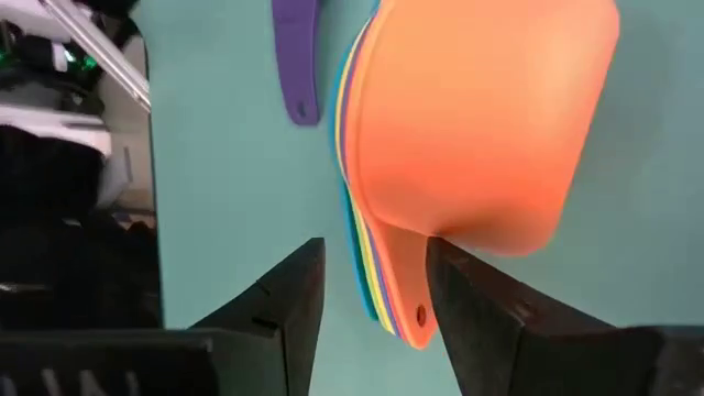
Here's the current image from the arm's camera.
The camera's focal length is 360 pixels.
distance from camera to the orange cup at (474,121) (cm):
9.0
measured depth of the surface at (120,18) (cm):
39.4
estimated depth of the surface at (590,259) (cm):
12.9
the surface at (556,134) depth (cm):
8.6
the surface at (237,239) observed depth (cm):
28.4
